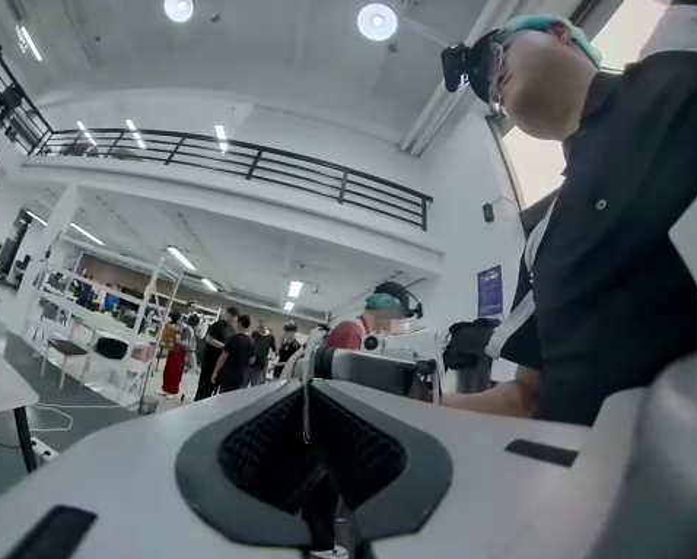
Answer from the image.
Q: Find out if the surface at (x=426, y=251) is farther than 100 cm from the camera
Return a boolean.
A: true
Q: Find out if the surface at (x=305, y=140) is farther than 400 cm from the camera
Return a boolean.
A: false
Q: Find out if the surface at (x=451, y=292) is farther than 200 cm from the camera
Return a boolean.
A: true
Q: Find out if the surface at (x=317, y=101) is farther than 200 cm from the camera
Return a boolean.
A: true
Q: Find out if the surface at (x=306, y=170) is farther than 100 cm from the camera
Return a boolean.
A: true
